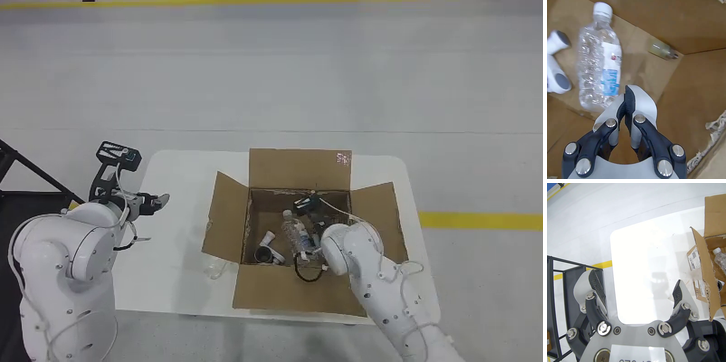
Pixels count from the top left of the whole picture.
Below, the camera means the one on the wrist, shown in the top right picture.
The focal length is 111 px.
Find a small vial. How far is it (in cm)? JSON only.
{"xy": [663, 49], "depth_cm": 20.3}
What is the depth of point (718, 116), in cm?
10.2
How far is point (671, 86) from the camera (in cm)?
22.2
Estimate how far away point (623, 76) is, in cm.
23.5
